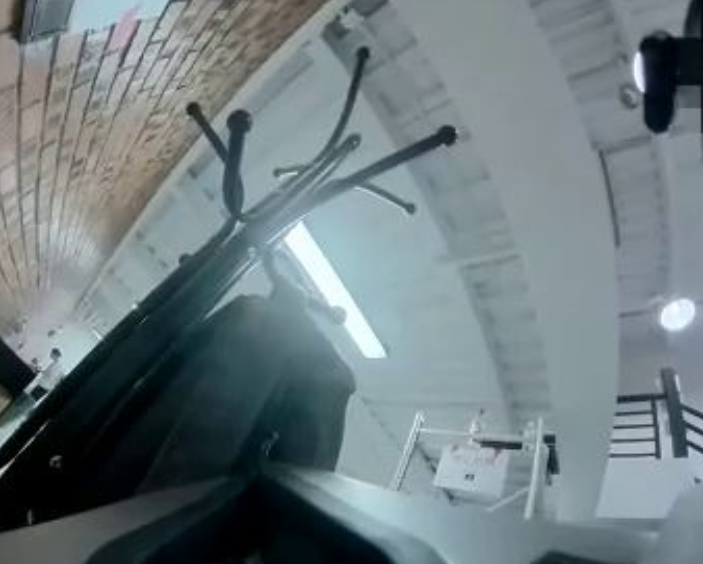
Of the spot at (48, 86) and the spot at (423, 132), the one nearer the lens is the spot at (48, 86).
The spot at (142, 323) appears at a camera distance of 20.0 cm.
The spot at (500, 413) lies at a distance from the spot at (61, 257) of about 340.0 cm.
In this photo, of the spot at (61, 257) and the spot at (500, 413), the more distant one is the spot at (500, 413).
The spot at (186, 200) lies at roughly 224.2 cm from the camera.
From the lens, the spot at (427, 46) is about 105.1 cm away.
